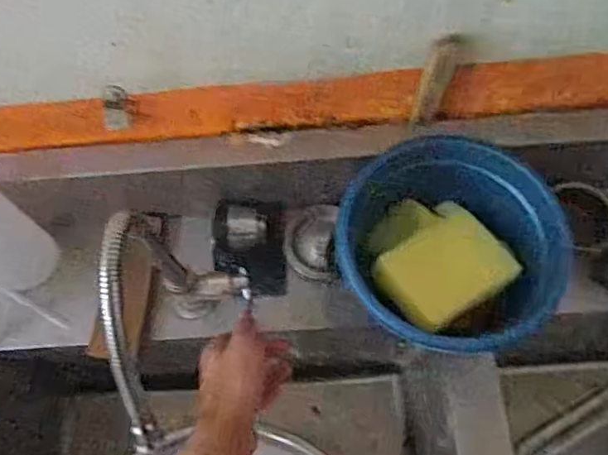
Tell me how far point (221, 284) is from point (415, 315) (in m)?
0.190

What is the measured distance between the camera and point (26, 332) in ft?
2.083

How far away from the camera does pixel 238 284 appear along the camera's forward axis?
599 mm

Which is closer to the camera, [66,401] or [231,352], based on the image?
[231,352]

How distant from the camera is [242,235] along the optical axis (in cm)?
62.5

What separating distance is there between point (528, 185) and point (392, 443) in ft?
1.482

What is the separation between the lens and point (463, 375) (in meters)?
0.661

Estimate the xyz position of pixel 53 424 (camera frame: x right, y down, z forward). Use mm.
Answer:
(-273, 215, 657)

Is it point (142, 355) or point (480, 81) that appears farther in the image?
point (142, 355)

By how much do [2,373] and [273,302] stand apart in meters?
0.289

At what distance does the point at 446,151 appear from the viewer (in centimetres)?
57.4

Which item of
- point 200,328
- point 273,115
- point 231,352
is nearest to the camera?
point 231,352

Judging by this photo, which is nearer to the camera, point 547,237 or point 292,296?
point 547,237

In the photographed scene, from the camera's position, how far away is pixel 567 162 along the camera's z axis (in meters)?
0.674

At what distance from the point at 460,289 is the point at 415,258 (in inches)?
1.85

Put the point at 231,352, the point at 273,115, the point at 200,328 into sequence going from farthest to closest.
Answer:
the point at 200,328 > the point at 273,115 > the point at 231,352

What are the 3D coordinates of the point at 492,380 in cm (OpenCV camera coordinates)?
(19.3, 15.8, 63.5)

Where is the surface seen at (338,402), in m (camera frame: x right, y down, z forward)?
(0.049, 0.251, 0.878)

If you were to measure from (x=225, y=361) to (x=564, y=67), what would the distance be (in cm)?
39.3

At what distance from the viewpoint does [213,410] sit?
0.469m

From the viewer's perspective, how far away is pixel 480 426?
638mm

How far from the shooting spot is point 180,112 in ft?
1.784

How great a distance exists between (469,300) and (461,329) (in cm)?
2.6
